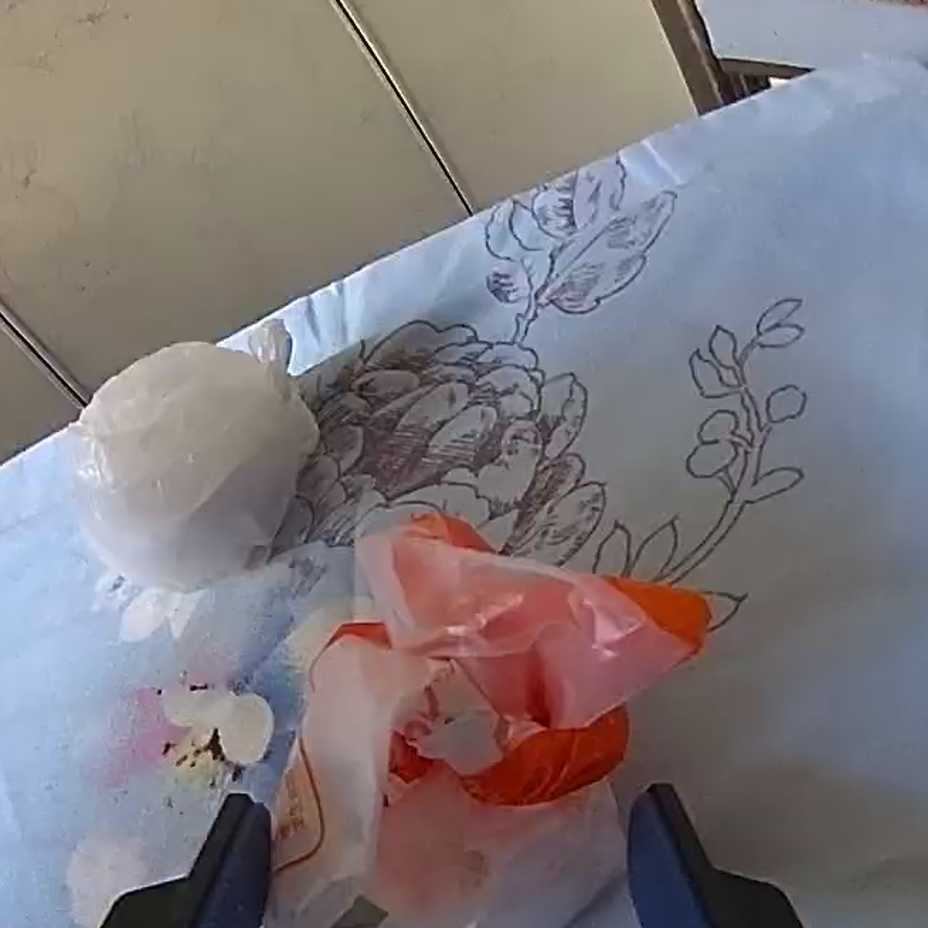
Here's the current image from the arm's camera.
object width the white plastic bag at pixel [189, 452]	6.2 cm
